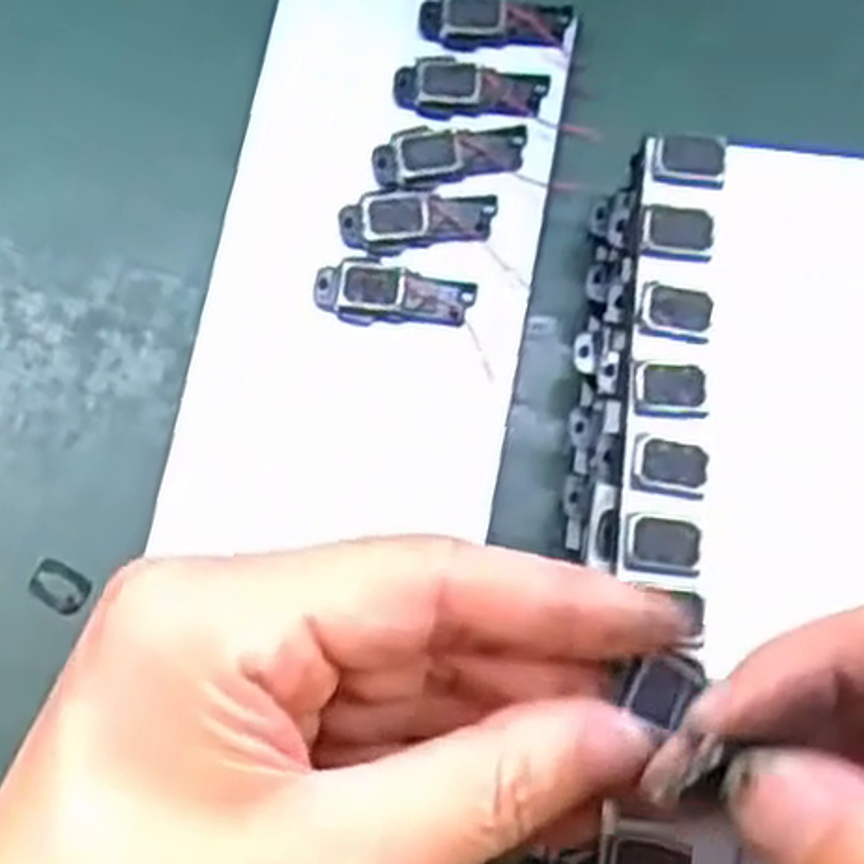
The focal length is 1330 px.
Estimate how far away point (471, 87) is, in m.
0.348
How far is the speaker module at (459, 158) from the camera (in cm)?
34.4
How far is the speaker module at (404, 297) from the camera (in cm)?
33.5
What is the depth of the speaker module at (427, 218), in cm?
34.0
